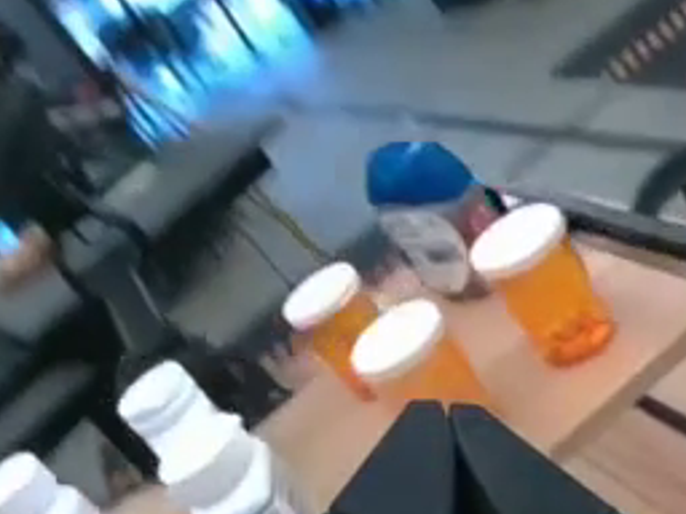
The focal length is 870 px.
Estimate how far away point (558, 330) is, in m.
0.399
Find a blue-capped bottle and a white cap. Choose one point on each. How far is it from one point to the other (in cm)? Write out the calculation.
Blue-capped bottle: at (427, 196), depth ≈ 47.0 cm
White cap: at (513, 244), depth ≈ 39.4 cm
Gap across the image ≈ 4.5 cm
Depth gap = 47.0 - 39.4 = 7.6 cm
Total distance = √(gap across the image² + depth gap²) = √(4.5² + 7.6²) = 8.8 cm
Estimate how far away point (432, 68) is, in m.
4.686
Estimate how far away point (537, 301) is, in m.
0.391
